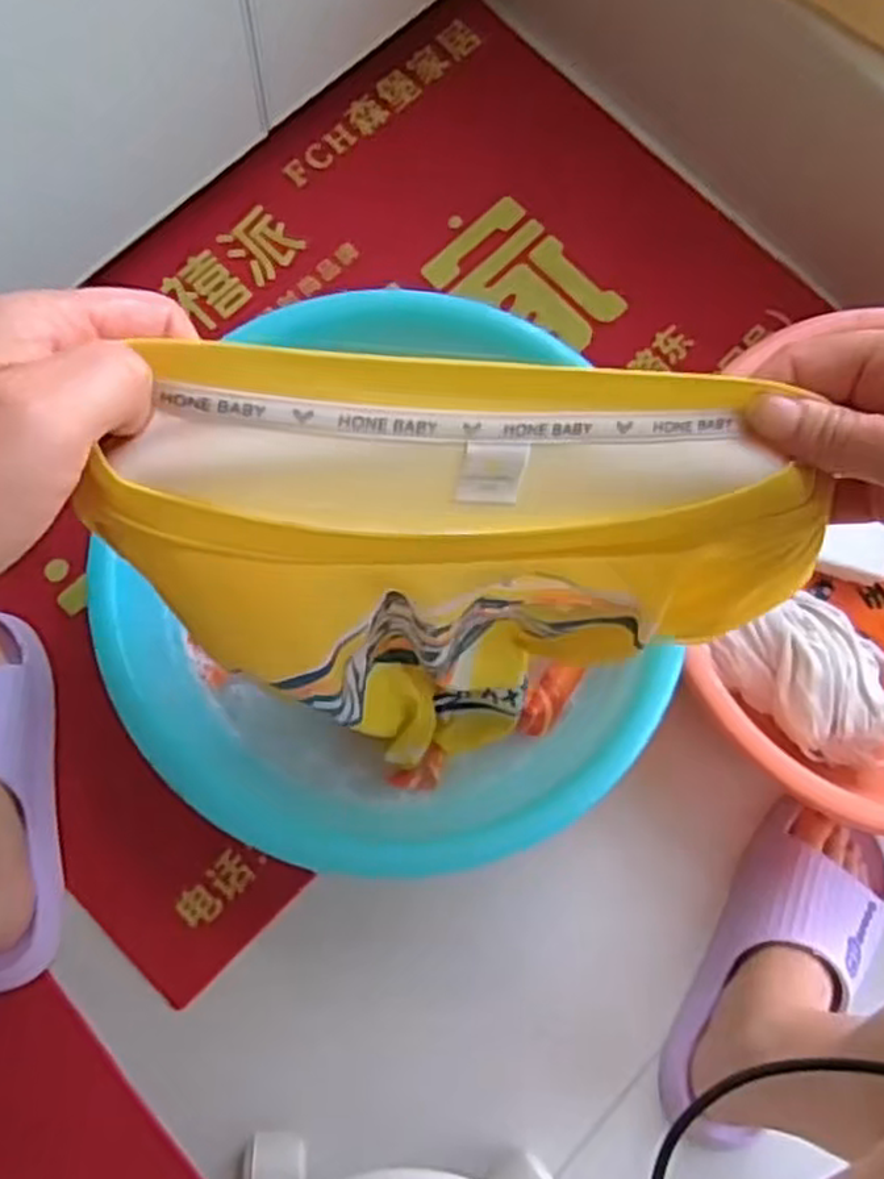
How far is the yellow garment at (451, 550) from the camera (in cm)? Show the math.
Endpoints: (74, 499), (820, 550)
Physical size ~ 36.5 cm
Size in the image = sqrt((820 - 74)**2 + (550 - 499)**2) = 748 px
Focal length ~ 890 px
Distance = focal length * physical size / size in the image = 890 * 36.5 / 748 = 43.4 cm
